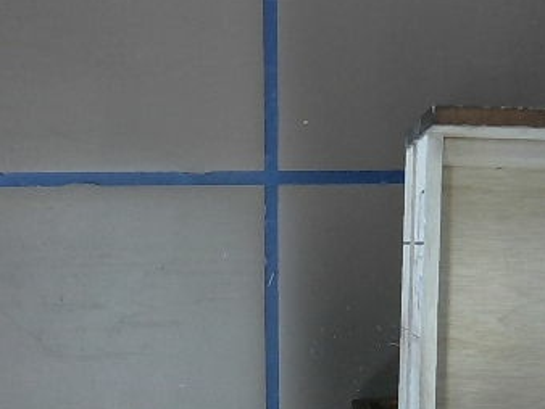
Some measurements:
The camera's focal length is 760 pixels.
- How far back from the lens is pixel [158, 297]? Roughly is fine.
- About 54 centimeters.
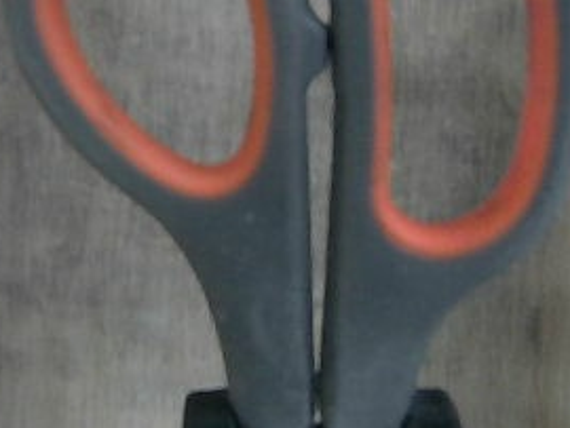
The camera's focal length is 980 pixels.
- How far back from the lens is pixel [157, 260]? Roughly is fine.
- About 21 centimeters.
